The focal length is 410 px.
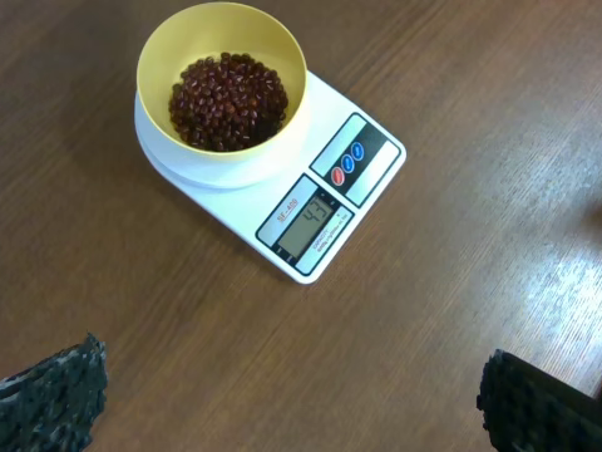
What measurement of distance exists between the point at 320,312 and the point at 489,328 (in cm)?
14.7

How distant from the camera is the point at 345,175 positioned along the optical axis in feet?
1.14

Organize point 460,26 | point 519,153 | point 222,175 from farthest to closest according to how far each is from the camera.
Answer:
1. point 460,26
2. point 519,153
3. point 222,175

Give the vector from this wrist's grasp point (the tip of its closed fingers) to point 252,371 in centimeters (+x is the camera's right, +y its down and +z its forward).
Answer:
(-3.8, 8.2, 23.1)

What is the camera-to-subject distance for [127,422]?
1.018ft

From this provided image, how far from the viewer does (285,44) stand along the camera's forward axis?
1.005 ft

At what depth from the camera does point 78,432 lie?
84 millimetres

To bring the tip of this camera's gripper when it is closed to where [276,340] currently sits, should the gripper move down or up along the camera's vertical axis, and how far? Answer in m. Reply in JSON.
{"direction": "down", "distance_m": 0.060}

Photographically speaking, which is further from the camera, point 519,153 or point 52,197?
point 519,153

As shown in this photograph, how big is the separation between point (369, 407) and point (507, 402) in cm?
26.1

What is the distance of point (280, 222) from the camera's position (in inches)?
13.09

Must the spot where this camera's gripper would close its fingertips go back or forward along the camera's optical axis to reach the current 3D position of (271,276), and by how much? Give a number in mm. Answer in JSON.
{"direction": "forward", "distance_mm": 248}

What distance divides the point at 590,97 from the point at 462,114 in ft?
0.46

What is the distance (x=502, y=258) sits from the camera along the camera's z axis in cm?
36.3

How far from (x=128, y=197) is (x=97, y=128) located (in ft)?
0.23

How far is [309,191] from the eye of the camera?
340mm

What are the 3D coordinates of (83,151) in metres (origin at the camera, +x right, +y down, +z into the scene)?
(-0.191, -0.066, 0.355)

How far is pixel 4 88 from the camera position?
1.190 ft

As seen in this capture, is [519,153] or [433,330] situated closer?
[433,330]

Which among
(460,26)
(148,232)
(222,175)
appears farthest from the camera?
(460,26)

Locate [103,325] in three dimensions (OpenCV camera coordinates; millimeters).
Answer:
(-158, 80, 325)

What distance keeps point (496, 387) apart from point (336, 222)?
251 millimetres

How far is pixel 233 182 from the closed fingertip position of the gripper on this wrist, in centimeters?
24.3

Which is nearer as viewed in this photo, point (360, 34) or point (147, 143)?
point (147, 143)

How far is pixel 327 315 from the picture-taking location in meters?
0.34

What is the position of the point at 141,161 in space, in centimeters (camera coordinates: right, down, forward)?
(-14.1, -5.7, 35.7)

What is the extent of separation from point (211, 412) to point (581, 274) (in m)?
0.34
